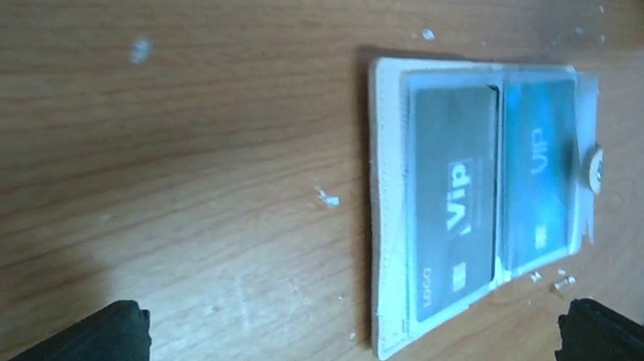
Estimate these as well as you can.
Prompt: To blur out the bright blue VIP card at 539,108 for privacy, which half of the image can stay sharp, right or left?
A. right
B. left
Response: B

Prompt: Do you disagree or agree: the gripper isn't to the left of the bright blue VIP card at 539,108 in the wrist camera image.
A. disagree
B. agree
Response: A

